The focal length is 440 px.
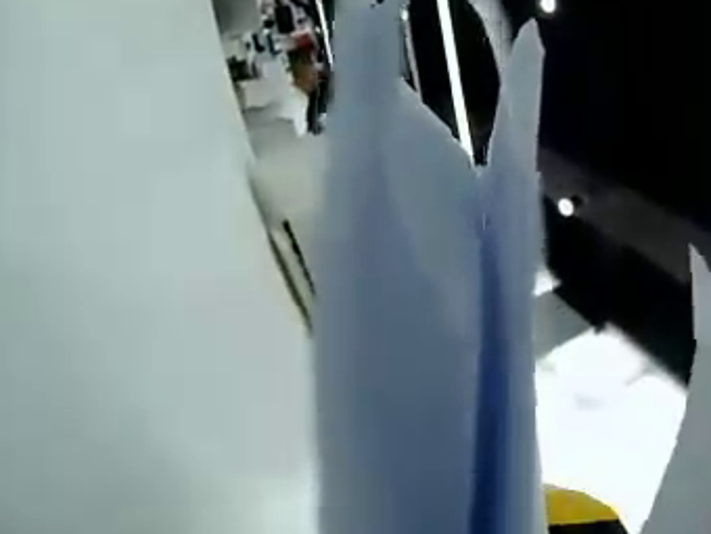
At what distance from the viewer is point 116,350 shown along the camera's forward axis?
0.142 meters

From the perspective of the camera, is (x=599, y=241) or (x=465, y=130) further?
(x=465, y=130)

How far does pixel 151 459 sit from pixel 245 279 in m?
0.318

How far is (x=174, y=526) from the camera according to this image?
4.70 inches

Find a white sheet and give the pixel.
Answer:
(55, 336)

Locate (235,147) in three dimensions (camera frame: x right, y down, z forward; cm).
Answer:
(-21.1, -19.4, 70.7)

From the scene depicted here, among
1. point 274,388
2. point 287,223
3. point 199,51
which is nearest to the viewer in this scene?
point 274,388

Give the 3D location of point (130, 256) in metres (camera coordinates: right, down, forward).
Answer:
(-0.106, -0.005, 0.186)

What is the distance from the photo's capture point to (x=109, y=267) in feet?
0.530

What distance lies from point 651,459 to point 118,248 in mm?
3036

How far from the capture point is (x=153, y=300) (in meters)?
0.196

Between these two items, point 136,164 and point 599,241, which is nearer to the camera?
point 136,164

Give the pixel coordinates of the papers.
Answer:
(421, 461)

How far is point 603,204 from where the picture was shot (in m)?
2.833

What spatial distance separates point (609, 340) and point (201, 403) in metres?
3.603

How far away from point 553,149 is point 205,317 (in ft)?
11.554

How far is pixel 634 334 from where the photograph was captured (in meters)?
2.907

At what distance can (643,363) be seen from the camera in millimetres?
2790

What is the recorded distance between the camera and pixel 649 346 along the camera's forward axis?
2.770 m
